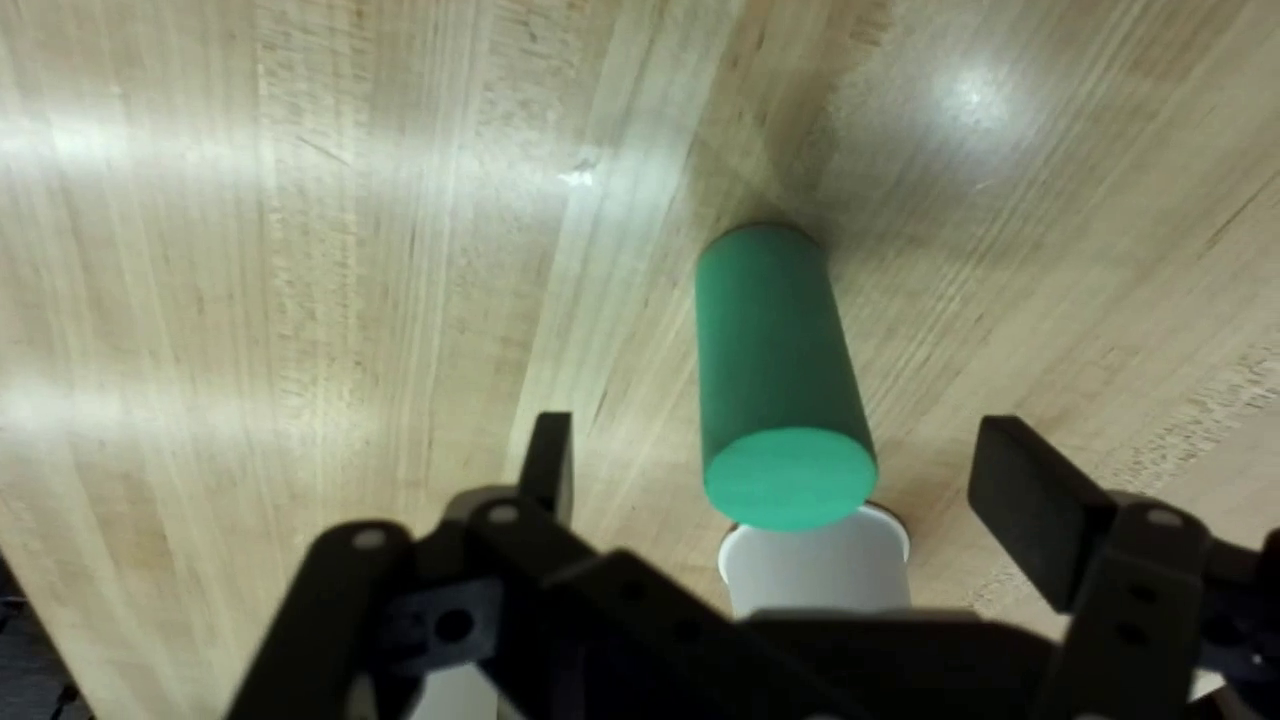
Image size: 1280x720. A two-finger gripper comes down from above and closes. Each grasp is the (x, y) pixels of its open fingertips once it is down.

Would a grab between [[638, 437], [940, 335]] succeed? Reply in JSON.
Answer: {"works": true}

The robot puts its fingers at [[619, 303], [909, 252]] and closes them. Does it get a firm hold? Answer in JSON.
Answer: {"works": false, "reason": "slips"}

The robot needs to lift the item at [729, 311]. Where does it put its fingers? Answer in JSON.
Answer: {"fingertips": [[656, 402], [903, 369]]}

